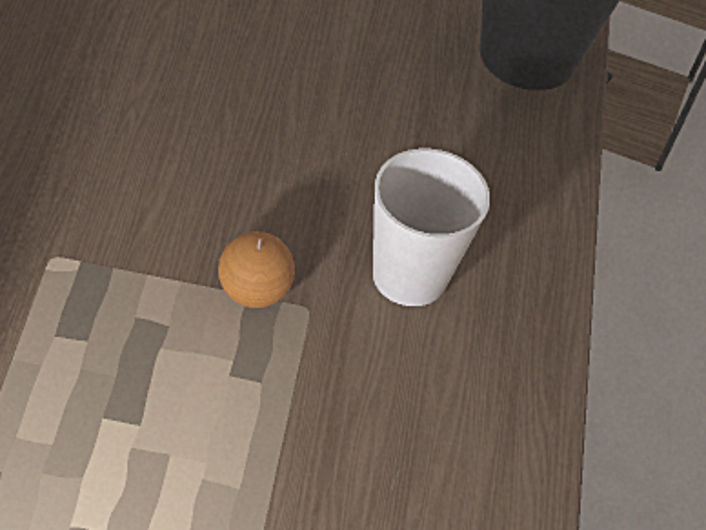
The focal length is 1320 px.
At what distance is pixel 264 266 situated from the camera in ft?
3.347

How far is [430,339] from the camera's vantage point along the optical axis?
41.87 inches

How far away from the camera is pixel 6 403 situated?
38.47 inches

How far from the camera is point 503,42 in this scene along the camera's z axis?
1.214 m

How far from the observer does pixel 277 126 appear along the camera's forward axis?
118.5 centimetres

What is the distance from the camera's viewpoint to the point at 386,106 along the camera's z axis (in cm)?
121.6

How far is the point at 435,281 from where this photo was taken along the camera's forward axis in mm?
1051

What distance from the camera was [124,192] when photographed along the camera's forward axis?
3.664 feet
